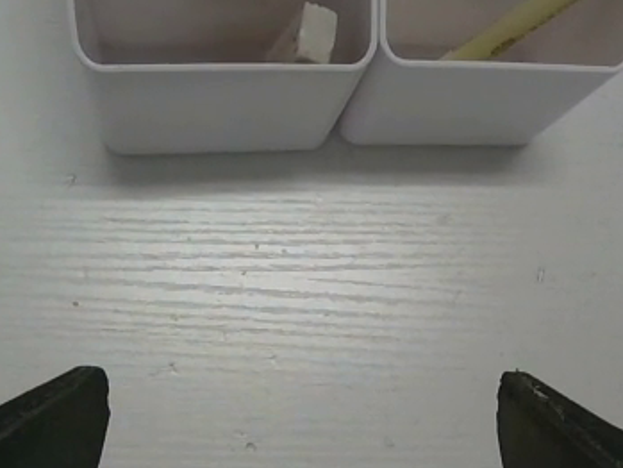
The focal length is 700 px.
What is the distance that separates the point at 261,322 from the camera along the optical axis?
0.902ft

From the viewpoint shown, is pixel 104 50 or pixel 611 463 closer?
pixel 611 463

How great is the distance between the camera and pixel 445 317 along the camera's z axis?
28.9cm

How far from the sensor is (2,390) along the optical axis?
0.825ft

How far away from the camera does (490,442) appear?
0.277 m

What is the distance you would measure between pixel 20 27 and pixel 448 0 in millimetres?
171

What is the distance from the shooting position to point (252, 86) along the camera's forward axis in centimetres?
23.5

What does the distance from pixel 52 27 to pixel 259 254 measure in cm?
12.4

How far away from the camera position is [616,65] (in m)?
0.254

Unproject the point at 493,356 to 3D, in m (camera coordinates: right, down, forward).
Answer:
(0.076, 0.051, 0.288)

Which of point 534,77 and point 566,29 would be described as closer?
point 534,77

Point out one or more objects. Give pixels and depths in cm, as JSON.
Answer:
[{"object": "beige eraser", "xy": [307, 33], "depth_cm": 23.2}]

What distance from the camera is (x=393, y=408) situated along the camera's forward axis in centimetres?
27.4

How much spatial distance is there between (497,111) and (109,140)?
0.148 meters

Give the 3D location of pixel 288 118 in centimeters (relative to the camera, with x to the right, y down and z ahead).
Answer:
(-0.8, -4.1, 26.2)

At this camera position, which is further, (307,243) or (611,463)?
(307,243)

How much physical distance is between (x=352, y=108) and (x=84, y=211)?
0.111 meters

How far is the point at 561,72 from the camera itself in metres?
0.248
